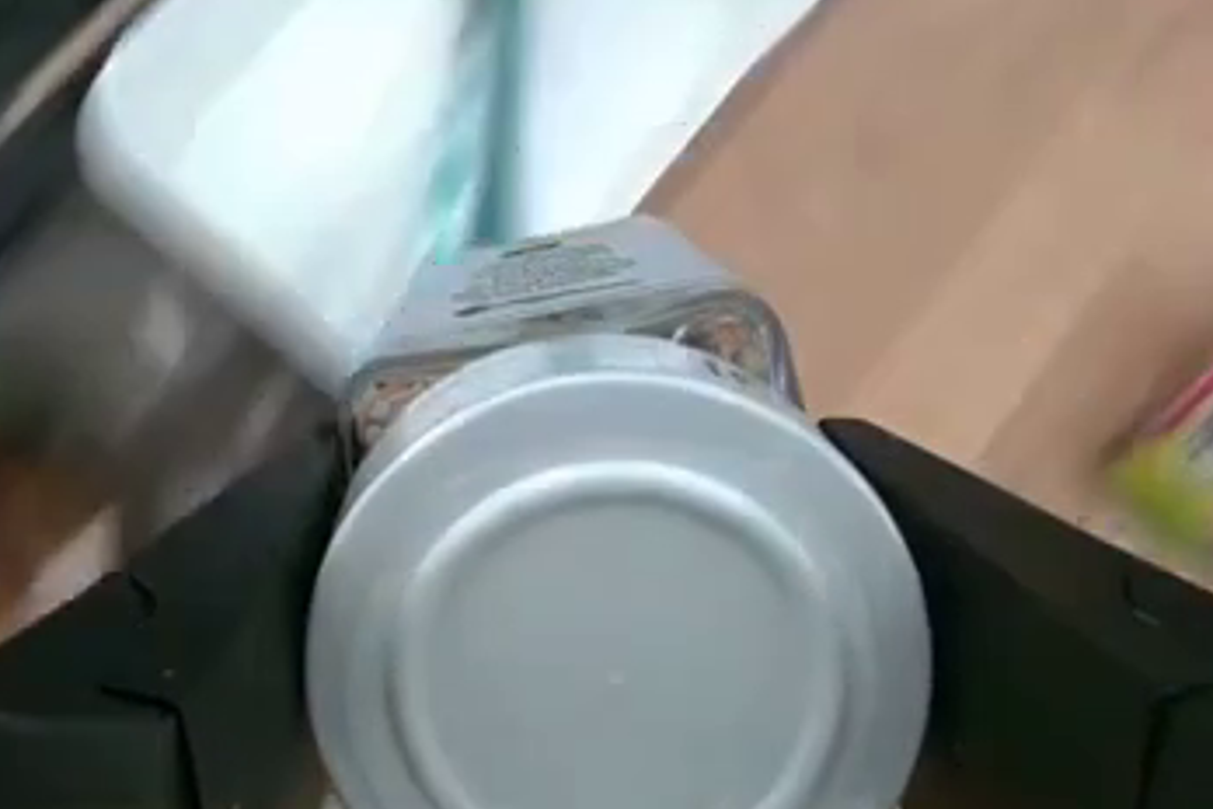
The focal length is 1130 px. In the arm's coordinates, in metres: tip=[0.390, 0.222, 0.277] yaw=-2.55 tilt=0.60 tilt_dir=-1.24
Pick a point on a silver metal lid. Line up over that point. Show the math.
Silver metal lid: pixel (615, 636)
Going straight down, the gripper lands at: (577, 459)
Offset right in the picture ≈ -0.006 m (measured in the arm's xy plane; from this camera angle, the point appears right of the landing spot)
Offset up in the picture ≈ -0.014 m
Picture right, in the arm's axes = (cos(yaw), sin(yaw)) = (cos(-2.55), sin(-2.55)) = (-0.830, -0.558)
Picture up, in the arm's axes = (-sin(yaw), cos(yaw)) = (0.558, -0.830)
Move = offset right × picture right + offset up × picture up = -0.006 × (-0.830, -0.558) + (-0.014) × (0.558, -0.830) = (-0.003, 0.015) m
Goal = tip + move = (0.390, 0.222) + (-0.003, 0.015) = (0.387, 0.237) m
Length of the move = √((-0.003)² + 0.015²) = 0.015 m
Lined up before moving (within 0.02 m)? 0.015 < 0.02, so yes
